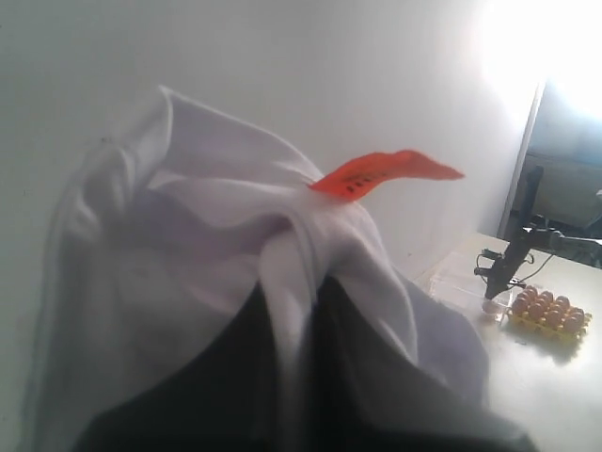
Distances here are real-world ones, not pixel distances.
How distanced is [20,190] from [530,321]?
1432 millimetres

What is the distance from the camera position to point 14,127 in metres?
0.43

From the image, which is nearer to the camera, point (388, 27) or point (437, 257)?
point (388, 27)

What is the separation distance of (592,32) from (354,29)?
260.2cm

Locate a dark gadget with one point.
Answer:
(513, 265)

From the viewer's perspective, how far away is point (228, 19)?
60.0 centimetres

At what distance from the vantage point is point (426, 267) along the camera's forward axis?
166.8 cm

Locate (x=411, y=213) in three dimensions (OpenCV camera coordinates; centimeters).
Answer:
(33.9, 2.5, 140.0)

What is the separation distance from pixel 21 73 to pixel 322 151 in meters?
0.55

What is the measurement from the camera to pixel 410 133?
1.22 metres

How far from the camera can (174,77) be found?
0.56 m

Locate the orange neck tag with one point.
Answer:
(381, 173)

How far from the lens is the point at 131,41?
0.50 metres

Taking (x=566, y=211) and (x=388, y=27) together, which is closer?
(x=388, y=27)

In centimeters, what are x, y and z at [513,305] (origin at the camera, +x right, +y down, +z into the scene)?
(67.1, 31.5, 146.6)

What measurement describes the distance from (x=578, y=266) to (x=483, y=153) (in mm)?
621

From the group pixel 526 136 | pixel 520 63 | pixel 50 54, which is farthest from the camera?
pixel 526 136

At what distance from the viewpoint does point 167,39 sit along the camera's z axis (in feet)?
1.75

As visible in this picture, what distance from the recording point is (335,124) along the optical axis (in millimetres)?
896
